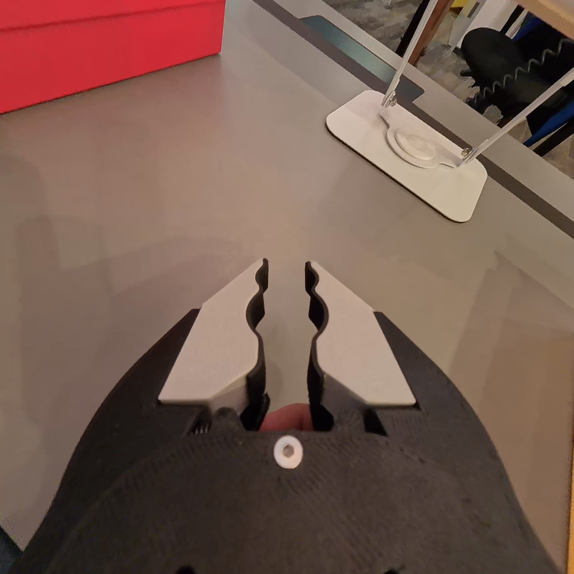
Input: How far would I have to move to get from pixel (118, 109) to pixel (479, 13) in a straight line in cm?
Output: 404 cm
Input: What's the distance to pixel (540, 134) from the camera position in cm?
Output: 136 cm
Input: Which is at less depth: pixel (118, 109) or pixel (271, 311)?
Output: pixel (271, 311)
